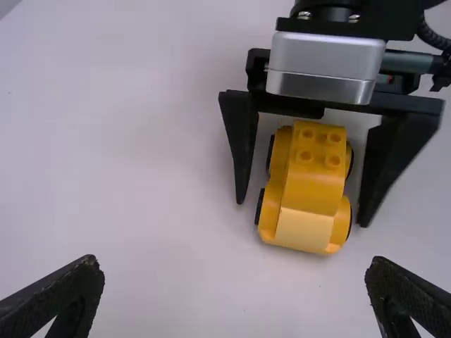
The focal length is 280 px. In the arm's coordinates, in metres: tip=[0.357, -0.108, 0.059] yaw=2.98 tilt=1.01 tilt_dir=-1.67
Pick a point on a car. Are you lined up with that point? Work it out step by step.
Car: at (307, 186)
Going straight down, the gripper lands at: (247, 303)
Error right in the picture ≈ 0.040 m
Error up in the picture ≈ 0.057 m
Picture right, in the arm's axes = (cos(yaw), sin(yaw)) = (cos(2.98), sin(2.98)) = (-0.987, 0.161)
Picture up, in the arm's axes = (-sin(yaw), cos(yaw)) = (-0.161, -0.987)
Move = error right × picture right + error up × picture up = 0.040 × (-0.987, 0.161) + 0.057 × (-0.161, -0.987) = (-0.049, -0.050) m
Target = tip + move = (0.357, -0.108) + (-0.049, -0.050) = (0.308, -0.158) m
Distance to move = √((-0.049)² + (-0.050)²) = 0.070 m
Lined up (within 0.02 m)? 0.070 ≥ 0.02, so no
